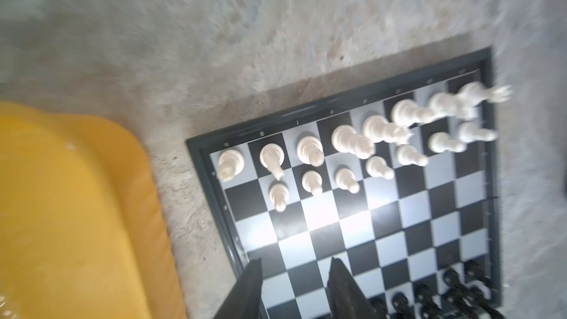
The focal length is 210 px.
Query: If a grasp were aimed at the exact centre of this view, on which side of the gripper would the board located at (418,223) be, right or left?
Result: right
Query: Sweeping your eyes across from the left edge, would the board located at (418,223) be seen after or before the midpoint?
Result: after
